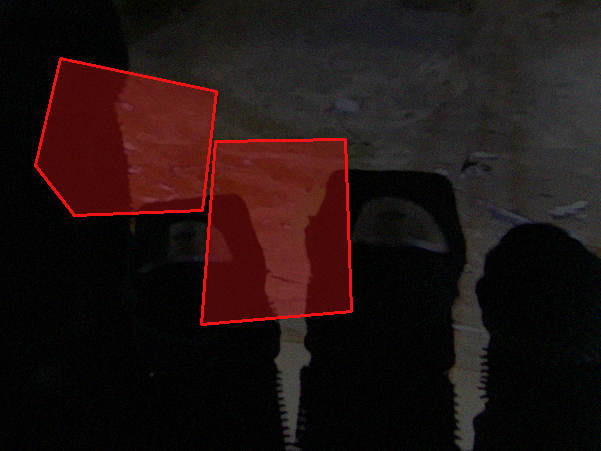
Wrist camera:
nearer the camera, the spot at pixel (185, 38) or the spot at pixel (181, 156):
spot at pixel (185, 38)
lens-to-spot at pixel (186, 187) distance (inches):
7.0
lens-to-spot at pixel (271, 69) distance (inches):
4.0
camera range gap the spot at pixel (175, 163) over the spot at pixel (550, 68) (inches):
2.7
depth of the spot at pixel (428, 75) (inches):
3.8
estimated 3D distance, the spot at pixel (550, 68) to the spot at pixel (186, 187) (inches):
4.5
